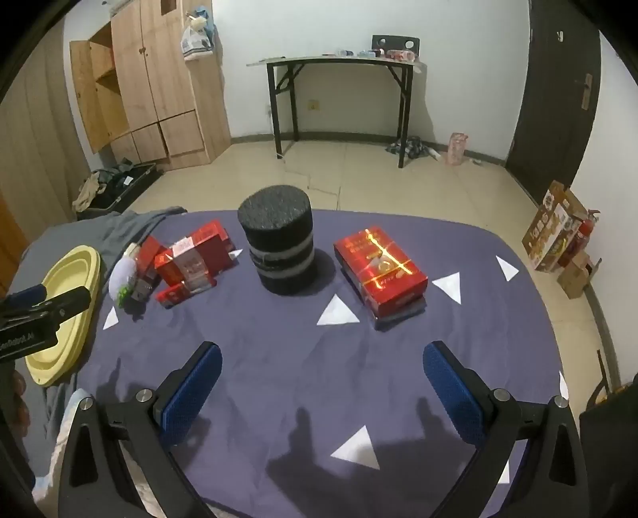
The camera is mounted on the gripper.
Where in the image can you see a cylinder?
column 281, row 250

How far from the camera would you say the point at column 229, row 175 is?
1469 millimeters

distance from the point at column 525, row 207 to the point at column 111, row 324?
2071 millimeters

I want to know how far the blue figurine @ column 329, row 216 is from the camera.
not visible

